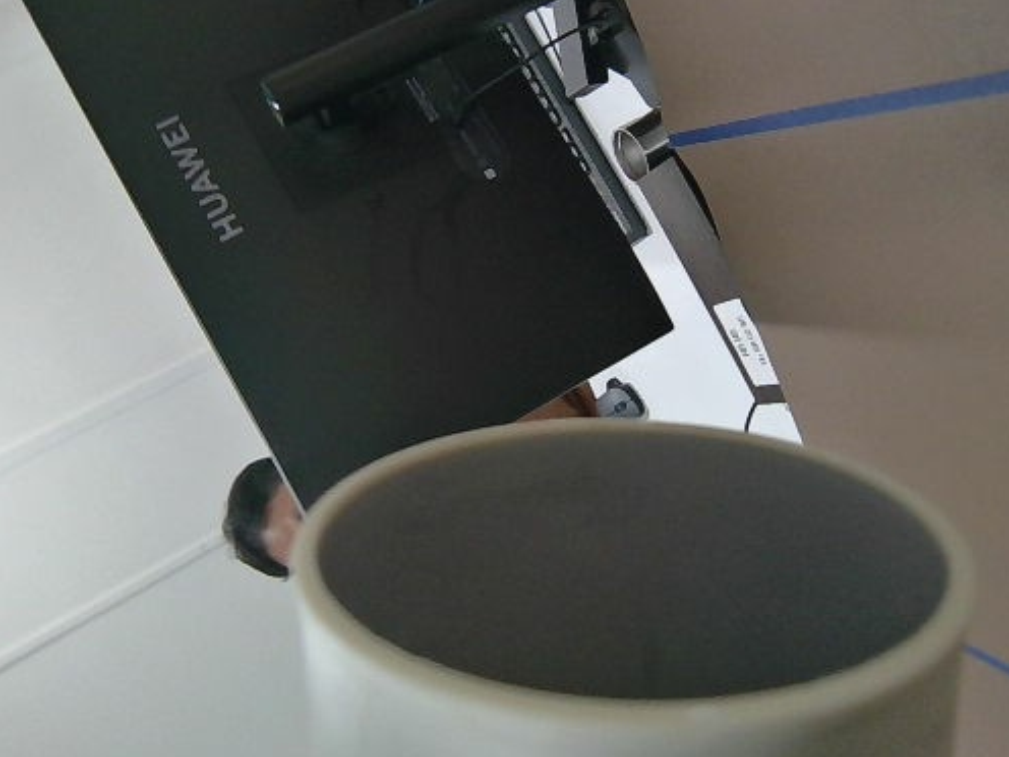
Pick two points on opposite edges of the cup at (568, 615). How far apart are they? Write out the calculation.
Real size ≈ 7.6 cm
Edge pixels: (302, 615), (967, 615)
Size in pixels = 967 − 302 = 665 px
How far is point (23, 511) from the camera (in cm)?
223.8
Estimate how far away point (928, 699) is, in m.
0.100
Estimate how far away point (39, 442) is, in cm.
224.9
